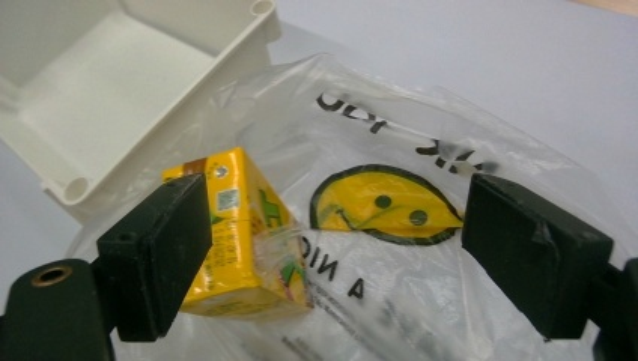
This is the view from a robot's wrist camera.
Q: Guess how far the white plastic bin near (97, 83) is from the lens. No need to be exact. Tell me briefly.
A: 353 mm, roughly.
Q: Guess how far the surface at (393, 145) is from the lens. No need to be exact. Tell me briefly.
A: 239 mm, roughly.
Q: Guess how far the yellow drink carton near (244, 232) is from the lens. No need to be exact. Tell me briefly.
A: 130 mm, roughly.
Q: Guess how far the surface at (243, 230) is from the lens. No need to be exact. Tell me briefly.
A: 130 mm, roughly.
Q: Guess how far the surface at (86, 71) is from the lens. No need to be exact. Tell me briefly.
A: 365 mm, roughly.
Q: Guess how far the surface at (616, 227) is from the lens. No need to be exact. Tell me briefly.
A: 195 mm, roughly.
